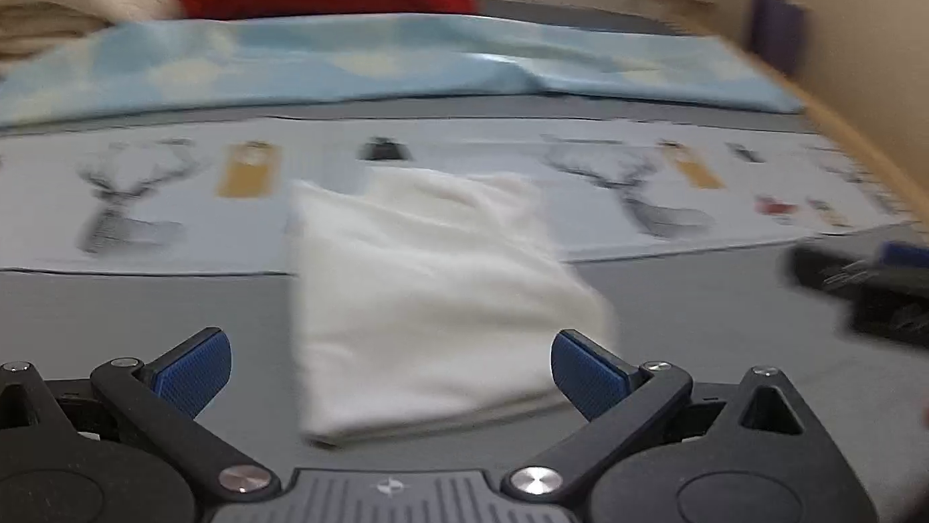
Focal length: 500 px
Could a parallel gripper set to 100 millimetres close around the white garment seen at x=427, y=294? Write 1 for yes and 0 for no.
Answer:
0
